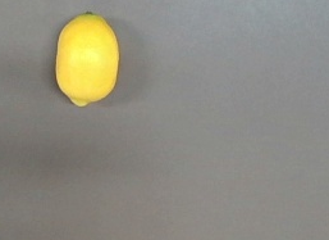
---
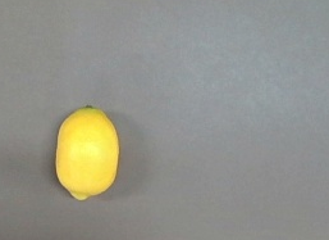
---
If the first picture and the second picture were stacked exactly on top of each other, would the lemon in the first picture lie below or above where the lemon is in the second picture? above
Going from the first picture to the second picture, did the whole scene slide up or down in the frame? down
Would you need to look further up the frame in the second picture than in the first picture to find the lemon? no
